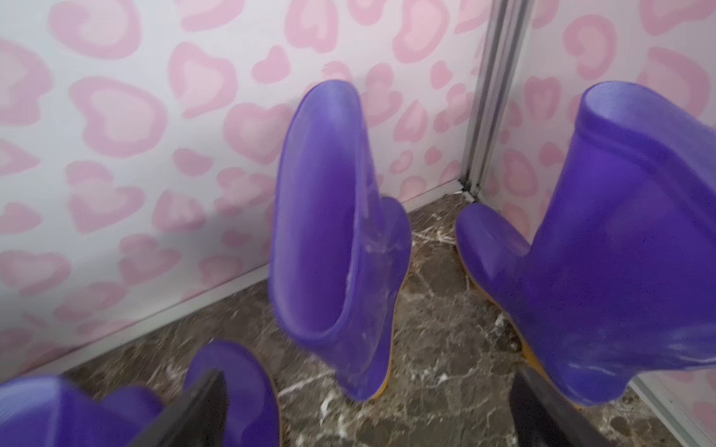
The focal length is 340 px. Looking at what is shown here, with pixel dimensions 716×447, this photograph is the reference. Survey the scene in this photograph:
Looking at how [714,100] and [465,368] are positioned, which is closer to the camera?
[714,100]

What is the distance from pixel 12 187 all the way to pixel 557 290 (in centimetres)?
47.0

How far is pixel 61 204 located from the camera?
321 millimetres

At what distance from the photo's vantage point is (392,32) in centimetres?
33.8

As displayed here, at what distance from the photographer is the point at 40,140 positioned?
279 millimetres

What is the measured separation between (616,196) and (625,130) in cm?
4.1

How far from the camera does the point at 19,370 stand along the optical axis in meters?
0.44

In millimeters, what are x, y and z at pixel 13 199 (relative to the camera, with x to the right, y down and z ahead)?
(-303, -21, 302)

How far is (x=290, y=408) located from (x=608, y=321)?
1.014 ft

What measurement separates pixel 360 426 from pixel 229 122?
1.048 feet

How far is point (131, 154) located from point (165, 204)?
0.217 ft

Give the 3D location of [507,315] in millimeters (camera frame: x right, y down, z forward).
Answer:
(171, 96, 385)

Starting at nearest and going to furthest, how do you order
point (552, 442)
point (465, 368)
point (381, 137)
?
point (552, 442)
point (465, 368)
point (381, 137)

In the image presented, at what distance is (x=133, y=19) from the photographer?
0.25m

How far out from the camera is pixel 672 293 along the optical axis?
18.9 centimetres

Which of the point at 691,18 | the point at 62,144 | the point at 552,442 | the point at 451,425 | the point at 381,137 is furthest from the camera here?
the point at 381,137

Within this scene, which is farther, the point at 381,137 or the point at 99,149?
the point at 381,137

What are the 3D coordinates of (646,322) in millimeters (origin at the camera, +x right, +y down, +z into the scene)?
(182, 57, 211)

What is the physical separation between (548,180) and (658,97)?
0.25 metres

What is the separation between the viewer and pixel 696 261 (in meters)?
0.17

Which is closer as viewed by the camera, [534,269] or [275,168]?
[534,269]

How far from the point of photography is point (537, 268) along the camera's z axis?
0.973 ft

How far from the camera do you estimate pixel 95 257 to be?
376 mm
